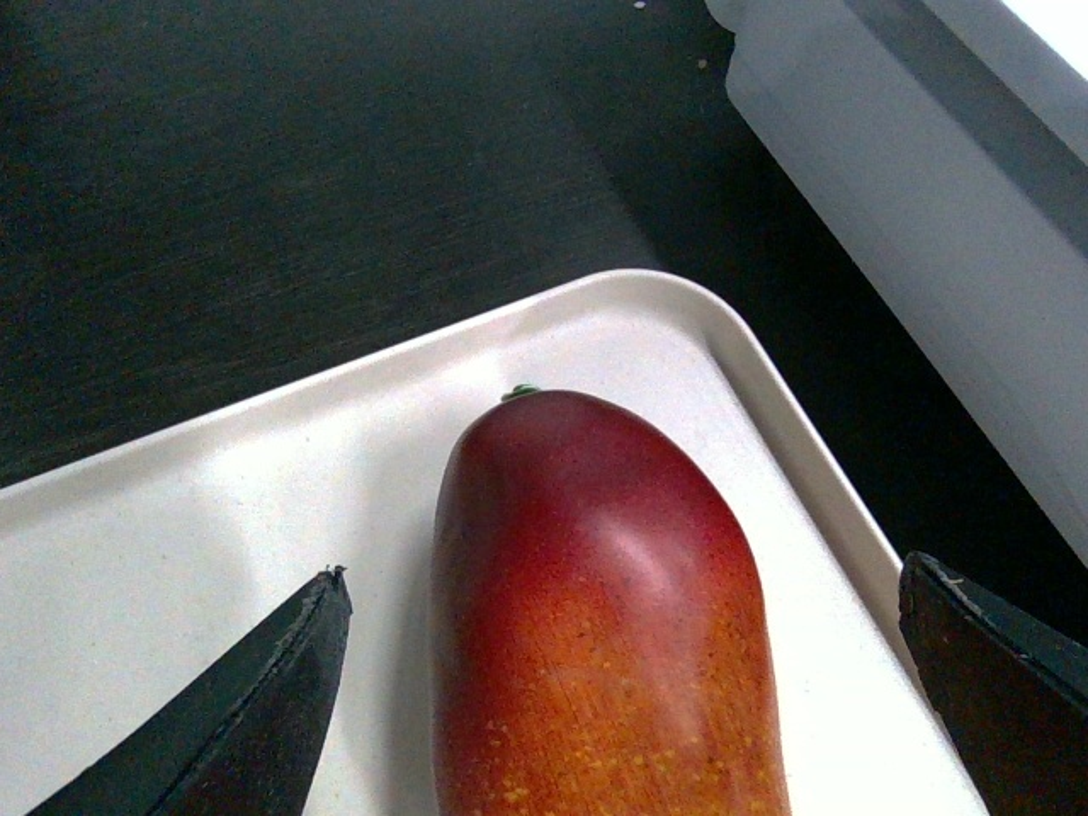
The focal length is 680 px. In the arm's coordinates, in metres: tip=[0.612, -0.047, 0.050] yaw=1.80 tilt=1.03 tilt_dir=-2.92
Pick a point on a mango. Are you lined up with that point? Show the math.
Mango: at (595, 612)
Spot straight below the gripper: (618, 589)
Gap right in the picture ≈ -0.004 m
Gap up in the picture ≈ -0.003 m
Picture right, in the arm's axes = (cos(yaw), sin(yaw)) = (cos(1.80), sin(1.80)) = (-0.227, 0.974)
Picture up, in the arm's axes = (-sin(yaw), cos(yaw)) = (-0.974, -0.227)
Move = gap right · picture right + gap up · picture up = -0.004 · (-0.227, 0.974) + (-0.003) · (-0.974, -0.227) = (0.004, -0.003) m
New position = tip + move = (0.612, -0.047) + (0.004, -0.003) = (0.616, -0.050) m
Length of the move = √(0.004² + (-0.003)²) = 0.005 m
Lined up (within 0.02 m)? 0.005 < 0.02, so yes
